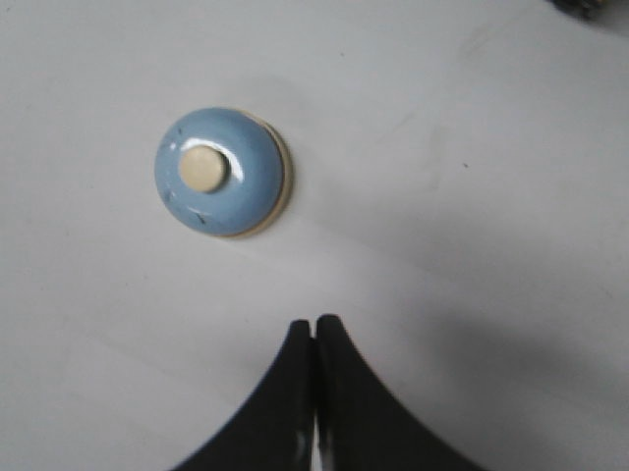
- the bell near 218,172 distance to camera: 20 centimetres
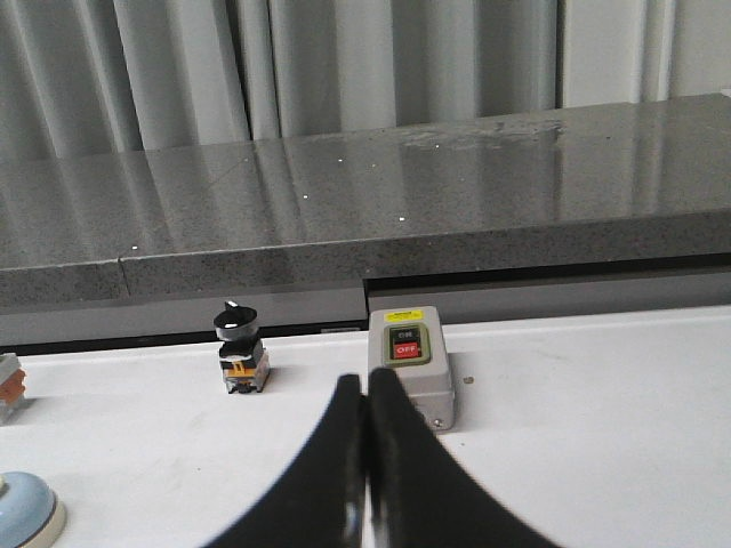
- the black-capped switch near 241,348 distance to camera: 45 centimetres
